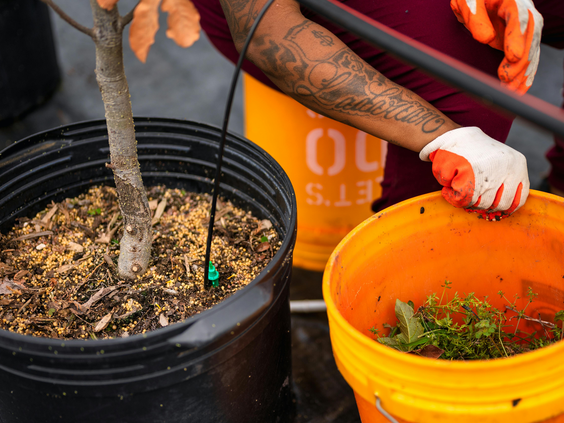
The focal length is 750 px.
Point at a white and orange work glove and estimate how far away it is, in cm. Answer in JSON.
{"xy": [478, 172], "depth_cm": 64.4}
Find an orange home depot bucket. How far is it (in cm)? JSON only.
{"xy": [316, 167], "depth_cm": 93.5}
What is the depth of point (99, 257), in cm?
73.8
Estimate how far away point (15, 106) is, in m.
1.280
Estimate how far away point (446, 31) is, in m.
0.718
